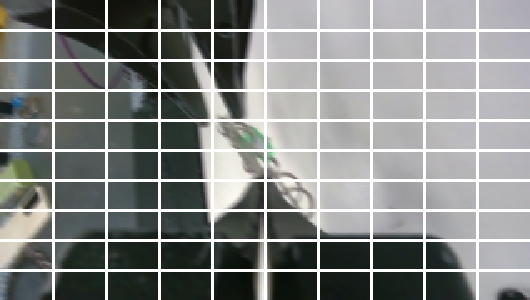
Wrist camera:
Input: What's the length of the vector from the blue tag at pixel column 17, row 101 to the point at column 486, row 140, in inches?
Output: 35.0 inches.
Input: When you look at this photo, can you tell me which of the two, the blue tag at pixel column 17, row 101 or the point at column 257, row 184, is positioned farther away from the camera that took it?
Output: The blue tag at pixel column 17, row 101.
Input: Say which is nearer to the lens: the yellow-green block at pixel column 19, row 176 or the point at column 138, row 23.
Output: The point at column 138, row 23.
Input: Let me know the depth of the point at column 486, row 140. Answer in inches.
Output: 10.7 inches.
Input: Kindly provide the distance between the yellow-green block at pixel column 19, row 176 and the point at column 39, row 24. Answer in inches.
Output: 23.9 inches.
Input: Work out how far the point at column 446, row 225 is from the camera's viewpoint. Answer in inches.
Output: 10.6 inches.
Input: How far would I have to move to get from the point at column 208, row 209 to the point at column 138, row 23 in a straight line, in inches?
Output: 11.4 inches.
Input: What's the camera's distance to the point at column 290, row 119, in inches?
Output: 14.1 inches.
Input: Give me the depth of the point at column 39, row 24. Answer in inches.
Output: 3.8 inches.
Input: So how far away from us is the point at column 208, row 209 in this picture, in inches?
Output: 14.9 inches.
